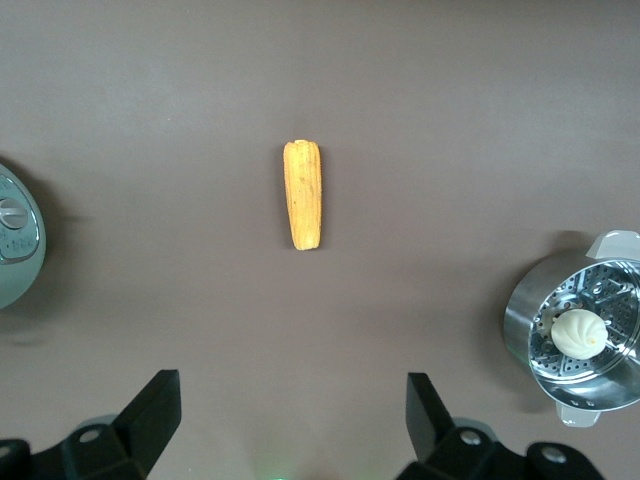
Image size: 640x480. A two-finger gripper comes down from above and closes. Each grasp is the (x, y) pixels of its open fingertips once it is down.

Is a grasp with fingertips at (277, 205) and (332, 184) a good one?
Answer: Yes

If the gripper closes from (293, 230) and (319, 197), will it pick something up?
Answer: No

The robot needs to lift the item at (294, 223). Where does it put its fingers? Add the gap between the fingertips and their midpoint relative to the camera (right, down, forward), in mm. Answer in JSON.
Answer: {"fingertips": [[280, 197], [328, 193]], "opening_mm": 70, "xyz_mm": [-26, -67, 564]}

